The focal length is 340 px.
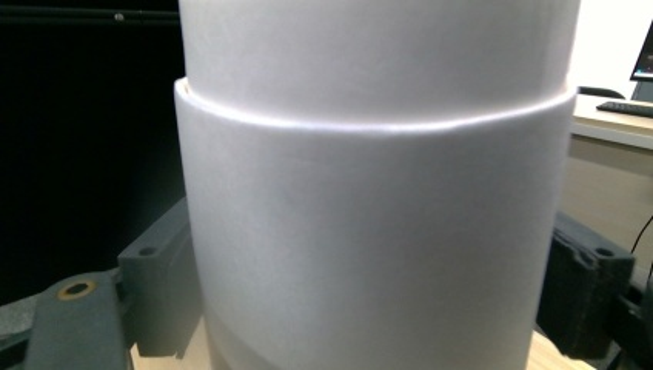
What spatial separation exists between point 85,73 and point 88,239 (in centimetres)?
51.1

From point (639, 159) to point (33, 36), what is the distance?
187.6 cm

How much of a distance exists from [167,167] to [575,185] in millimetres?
1565

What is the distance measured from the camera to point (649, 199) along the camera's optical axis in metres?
1.167

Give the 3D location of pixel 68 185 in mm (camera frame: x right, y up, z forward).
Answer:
(-761, -3, 982)

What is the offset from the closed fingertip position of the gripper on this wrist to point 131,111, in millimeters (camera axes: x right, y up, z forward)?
(-605, 230, 909)

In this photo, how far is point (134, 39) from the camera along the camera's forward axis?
973mm

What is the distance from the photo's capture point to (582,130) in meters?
1.235

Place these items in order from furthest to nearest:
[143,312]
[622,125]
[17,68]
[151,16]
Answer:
[622,125] → [151,16] → [17,68] → [143,312]

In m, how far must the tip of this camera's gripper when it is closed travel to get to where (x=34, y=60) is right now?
1.117

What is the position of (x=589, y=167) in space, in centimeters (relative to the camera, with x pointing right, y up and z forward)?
(101.7, 6.7, 128.4)

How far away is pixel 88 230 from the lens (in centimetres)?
105.1

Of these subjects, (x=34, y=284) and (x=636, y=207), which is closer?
(x=34, y=284)

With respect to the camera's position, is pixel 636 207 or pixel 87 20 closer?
pixel 87 20

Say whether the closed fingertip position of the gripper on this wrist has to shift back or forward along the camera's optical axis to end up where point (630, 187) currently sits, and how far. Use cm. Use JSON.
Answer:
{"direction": "forward", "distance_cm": 108.7}

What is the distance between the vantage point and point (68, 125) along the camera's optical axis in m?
0.940

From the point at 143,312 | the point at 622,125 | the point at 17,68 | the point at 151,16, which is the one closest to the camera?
the point at 143,312

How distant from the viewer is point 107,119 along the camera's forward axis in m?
0.989

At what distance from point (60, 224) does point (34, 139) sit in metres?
0.261

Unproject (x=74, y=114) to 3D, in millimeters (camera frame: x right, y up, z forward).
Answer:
(-711, 197, 940)

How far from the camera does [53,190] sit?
96.3 centimetres

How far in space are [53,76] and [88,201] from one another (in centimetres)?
36.7

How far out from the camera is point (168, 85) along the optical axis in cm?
106.0

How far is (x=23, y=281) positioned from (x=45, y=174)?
34.1cm

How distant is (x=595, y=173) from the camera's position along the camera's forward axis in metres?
1.274

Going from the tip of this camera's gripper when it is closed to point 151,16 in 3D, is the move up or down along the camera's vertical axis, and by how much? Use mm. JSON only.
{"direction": "up", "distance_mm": 505}

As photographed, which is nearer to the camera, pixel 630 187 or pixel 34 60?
pixel 34 60
